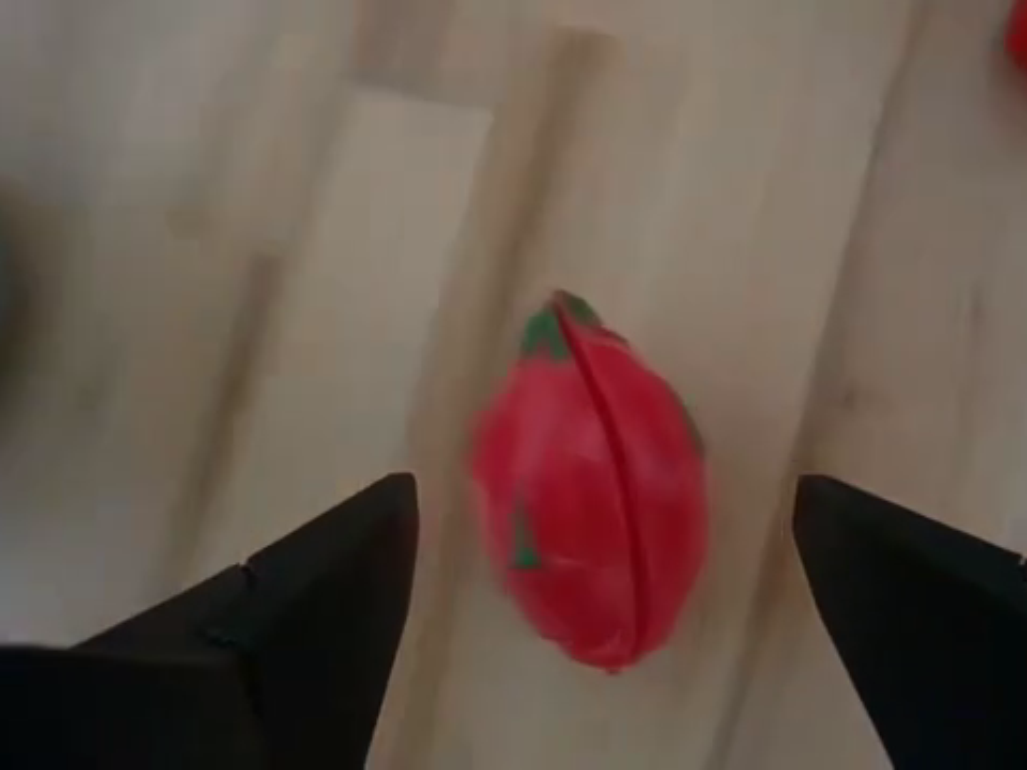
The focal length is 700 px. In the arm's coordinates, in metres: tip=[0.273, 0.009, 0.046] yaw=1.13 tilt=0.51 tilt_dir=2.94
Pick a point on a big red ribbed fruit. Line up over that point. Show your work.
Big red ribbed fruit: pixel (591, 512)
Where the gripper would land: (614, 509)
Error right in the picture ≈ -0.004 m
Error up in the picture ≈ -0.001 m
Picture right, in the arm's axes = (cos(yaw), sin(yaw)) = (cos(1.13), sin(1.13)) = (0.427, 0.904)
Picture up, in the arm's axes = (-sin(yaw), cos(yaw)) = (-0.904, 0.427)
Move = error right * picture right + error up * picture up = -0.004 * (0.427, 0.904) + (-0.001) * (-0.904, 0.427) = (-0.001, -0.004) m
New position = tip + move = (0.273, 0.009) + (-0.001, -0.004) = (0.272, 0.005) m
Distance to move = sqrt((-0.001)^2 + (-0.004)^2) = 0.004 m
Lined up before moving (within 0.02 m)? 0.004 < 0.02, so yes
